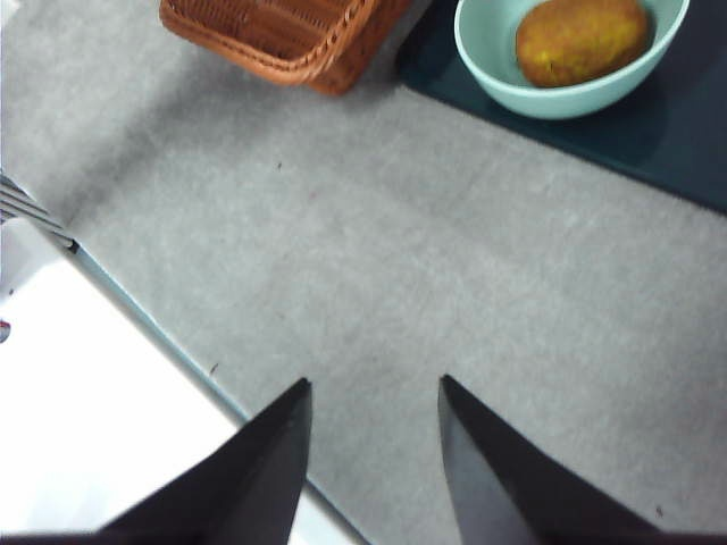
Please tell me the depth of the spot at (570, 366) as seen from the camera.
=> 0.274 m
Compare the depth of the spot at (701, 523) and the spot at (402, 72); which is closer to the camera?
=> the spot at (701, 523)
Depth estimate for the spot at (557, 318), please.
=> 0.284 m
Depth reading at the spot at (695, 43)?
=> 0.301 m
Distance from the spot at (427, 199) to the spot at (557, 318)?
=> 0.112 m
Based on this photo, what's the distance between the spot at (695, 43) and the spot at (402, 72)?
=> 0.183 m
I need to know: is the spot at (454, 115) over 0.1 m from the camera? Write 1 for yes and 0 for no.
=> 1
